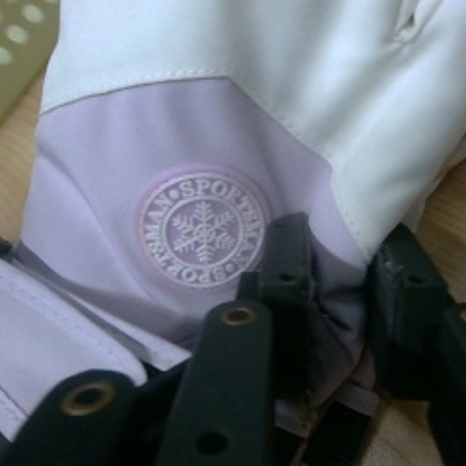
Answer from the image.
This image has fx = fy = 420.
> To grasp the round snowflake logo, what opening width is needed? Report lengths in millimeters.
I'd say 25 millimetres.
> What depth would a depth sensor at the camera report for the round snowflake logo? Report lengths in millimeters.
I'd say 88 millimetres.
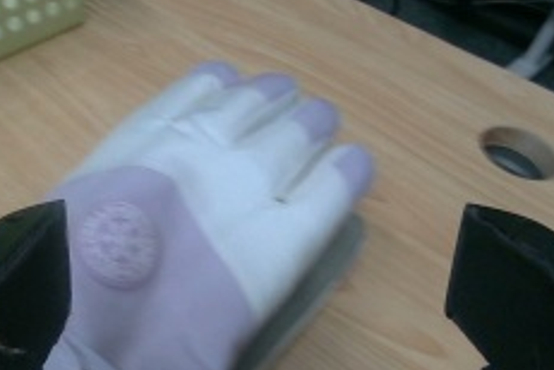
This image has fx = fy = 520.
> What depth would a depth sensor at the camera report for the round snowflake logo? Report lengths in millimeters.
I'd say 171 millimetres.
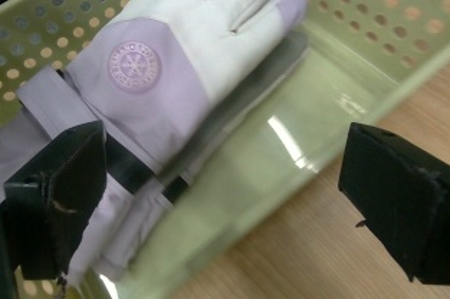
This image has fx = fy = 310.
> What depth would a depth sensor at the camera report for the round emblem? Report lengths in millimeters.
I'd say 180 millimetres.
